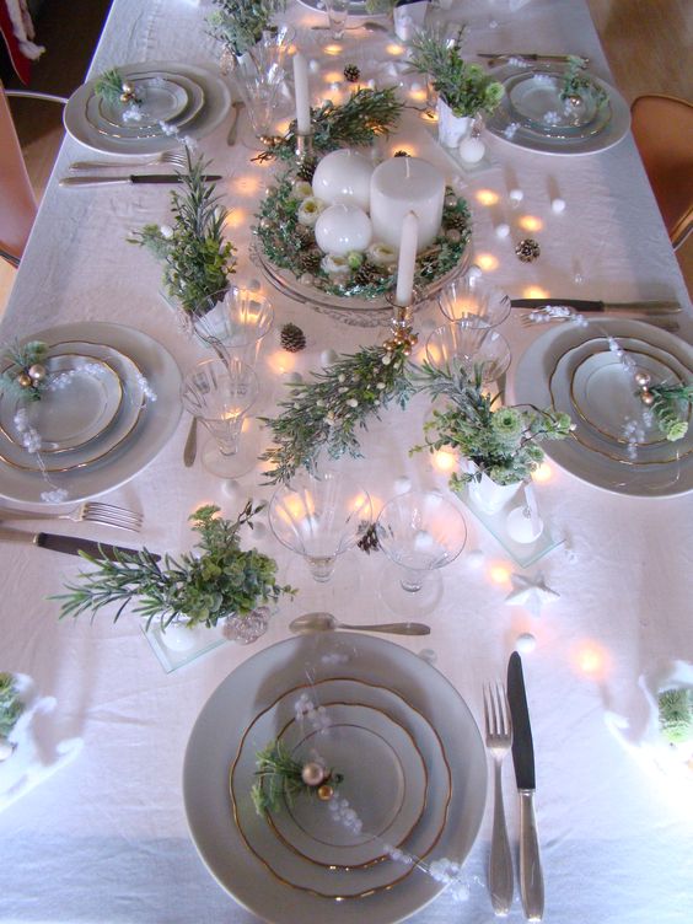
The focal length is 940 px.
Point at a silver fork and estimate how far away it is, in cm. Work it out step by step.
Pixel: (499, 826)
Endpoints: (497, 683), (501, 914)
Size in pixels = √((501 - 497)² + (914 - 683)²) = 231 px
Real size ≈ 20.7 cm
Depth = focal length × real size / size in pixels = 940 × 20.7 / 231 = 84.2 cm
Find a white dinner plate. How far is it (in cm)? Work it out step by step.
Pixel: (159, 141)
Endpoints: (66, 129), (230, 93)
Size in pixels = √((230 - 66)² + (129 - 93)²) = 168 px
Real size ≈ 24.9 cm
Depth = focal length × real size / size in pixels = 940 × 24.9 / 168 = 139.3 cm
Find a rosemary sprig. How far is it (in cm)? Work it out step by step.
Pixel: (343, 124)
Endpoints: (254, 157), (402, 103)
Size in pixels = √((402 - 254)² + (157 - 103)²) = 158 px
Real size ≈ 22.4 cm
Depth = focal length × real size / size in pixels = 940 × 22.4 / 158 = 133.3 cm
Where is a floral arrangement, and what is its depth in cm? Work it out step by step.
Pixel: (183, 578)
Endpoints: (55, 597), (274, 563)
Size in pixels = √((274 - 55)² + (597 - 563)²) = 222 px
Real size ≈ 19.5 cm
Depth = focal length × real size / size in pixels = 940 × 19.5 / 222 = 82.6 cm
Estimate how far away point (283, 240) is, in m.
1.16
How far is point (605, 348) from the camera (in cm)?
110.7
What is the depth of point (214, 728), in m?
0.85
